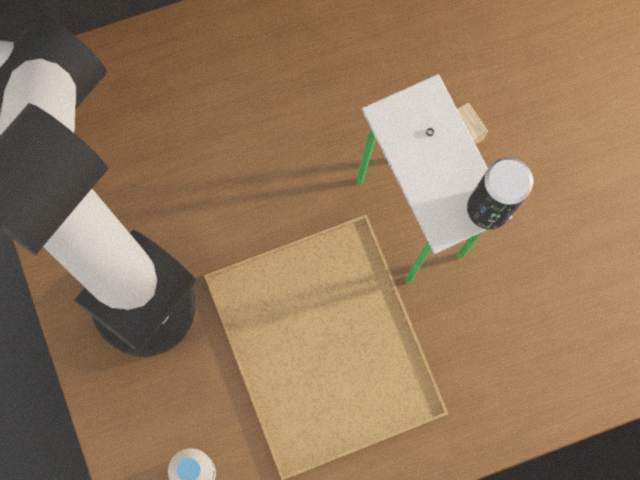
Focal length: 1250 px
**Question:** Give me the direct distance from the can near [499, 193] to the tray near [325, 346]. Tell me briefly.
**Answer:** About 0.47 m.

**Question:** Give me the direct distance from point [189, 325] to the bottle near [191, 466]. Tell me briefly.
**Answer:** About 0.23 m.

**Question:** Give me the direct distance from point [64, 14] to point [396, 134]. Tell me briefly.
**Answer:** About 0.54 m.

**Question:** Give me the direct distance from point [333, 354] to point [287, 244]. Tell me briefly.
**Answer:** About 0.17 m.

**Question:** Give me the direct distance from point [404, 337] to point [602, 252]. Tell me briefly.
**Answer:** About 0.31 m.

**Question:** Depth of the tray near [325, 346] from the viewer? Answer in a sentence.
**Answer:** The camera is 1.74 m from the tray near [325, 346].

